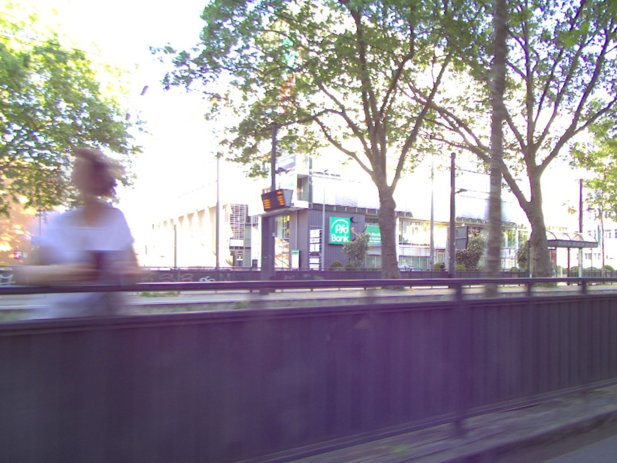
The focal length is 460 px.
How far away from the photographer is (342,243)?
129 feet

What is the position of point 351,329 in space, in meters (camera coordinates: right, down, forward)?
(0.84, 1.84, 8.81)

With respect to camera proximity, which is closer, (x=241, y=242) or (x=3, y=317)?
(x=3, y=317)

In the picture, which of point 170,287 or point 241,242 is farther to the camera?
point 241,242

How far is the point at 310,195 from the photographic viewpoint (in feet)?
148

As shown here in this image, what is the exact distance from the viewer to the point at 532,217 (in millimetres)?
24455

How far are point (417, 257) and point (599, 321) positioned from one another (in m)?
52.6

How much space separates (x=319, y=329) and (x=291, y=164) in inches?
1439

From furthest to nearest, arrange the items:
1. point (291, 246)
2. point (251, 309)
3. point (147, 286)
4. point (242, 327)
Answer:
point (291, 246) > point (251, 309) > point (242, 327) > point (147, 286)

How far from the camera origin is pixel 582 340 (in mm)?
3624

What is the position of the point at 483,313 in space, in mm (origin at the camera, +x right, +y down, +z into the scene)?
(1171, 530, 3044)

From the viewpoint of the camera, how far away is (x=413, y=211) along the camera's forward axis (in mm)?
52446

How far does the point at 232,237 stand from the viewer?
217 feet

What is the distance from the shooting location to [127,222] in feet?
6.52

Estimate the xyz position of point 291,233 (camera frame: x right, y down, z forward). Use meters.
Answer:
(-1.75, 0.20, 47.29)

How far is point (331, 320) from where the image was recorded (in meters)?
9.88

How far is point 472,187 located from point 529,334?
192ft

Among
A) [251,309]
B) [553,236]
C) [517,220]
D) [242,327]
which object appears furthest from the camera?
[517,220]

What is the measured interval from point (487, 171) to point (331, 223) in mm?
42421

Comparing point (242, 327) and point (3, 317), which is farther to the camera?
point (3, 317)

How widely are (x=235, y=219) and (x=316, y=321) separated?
5836 cm

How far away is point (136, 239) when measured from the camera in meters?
1.98

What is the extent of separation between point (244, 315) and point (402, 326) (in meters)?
3.63
